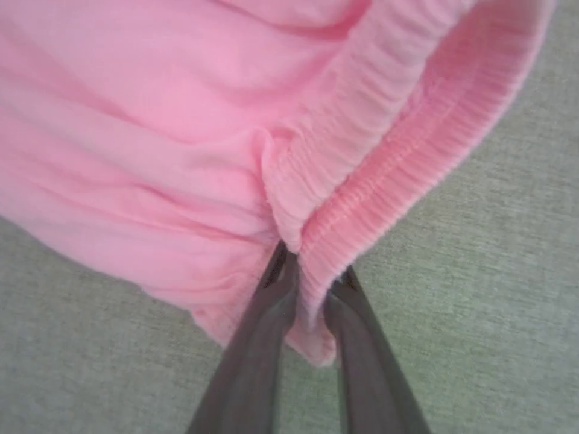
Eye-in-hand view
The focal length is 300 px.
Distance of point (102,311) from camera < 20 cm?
Yes
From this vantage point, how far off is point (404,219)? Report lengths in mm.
Roughly 95 mm
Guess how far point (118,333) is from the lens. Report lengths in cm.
Roughly 10.5 cm
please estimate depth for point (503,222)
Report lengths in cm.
Roughly 9.3 cm
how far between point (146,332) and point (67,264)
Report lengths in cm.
Roughly 3.7 cm
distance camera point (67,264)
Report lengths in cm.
Roughly 10.5 cm
